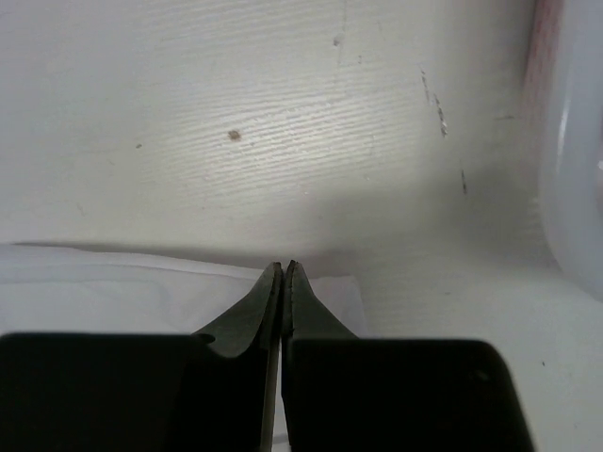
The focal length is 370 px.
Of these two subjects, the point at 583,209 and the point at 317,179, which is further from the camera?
the point at 317,179

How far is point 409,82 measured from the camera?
0.192m

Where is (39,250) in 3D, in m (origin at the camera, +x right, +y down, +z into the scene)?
(-0.159, 0.012, 0.220)

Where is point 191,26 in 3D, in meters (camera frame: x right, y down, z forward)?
(-0.059, -0.110, 0.196)

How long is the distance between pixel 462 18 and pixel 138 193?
0.198 meters

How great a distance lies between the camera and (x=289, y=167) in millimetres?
203

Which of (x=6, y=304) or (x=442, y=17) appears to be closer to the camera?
(x=442, y=17)

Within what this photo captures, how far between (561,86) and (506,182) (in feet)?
0.362

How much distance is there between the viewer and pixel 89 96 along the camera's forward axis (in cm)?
20.5

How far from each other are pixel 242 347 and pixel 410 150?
0.526 feet

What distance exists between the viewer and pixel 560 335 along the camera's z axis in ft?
0.670

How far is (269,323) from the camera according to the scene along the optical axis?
8.9 centimetres

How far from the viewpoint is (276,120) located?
0.200 metres

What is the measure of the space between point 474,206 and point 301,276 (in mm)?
121

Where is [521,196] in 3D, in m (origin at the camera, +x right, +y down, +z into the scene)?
(0.117, -0.019, 0.196)

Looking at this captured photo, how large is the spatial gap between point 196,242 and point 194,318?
0.152ft

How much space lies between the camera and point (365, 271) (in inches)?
8.17

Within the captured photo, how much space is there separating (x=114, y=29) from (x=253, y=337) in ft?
0.666

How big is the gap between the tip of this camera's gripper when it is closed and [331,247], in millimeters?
62

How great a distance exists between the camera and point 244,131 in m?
0.202

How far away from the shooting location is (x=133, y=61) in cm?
20.1

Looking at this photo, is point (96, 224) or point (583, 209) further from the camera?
point (96, 224)

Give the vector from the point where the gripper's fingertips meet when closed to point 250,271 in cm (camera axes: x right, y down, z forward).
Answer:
(-2.3, 0.6, 6.3)

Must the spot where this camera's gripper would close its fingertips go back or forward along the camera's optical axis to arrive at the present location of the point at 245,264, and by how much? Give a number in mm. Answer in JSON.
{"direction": "forward", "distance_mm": 63}

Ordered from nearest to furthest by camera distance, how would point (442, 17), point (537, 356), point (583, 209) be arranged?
point (583, 209) → point (442, 17) → point (537, 356)

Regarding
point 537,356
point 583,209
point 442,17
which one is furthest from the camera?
point 537,356

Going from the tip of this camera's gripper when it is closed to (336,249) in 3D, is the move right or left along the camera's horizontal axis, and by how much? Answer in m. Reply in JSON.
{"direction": "right", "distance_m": 0.026}
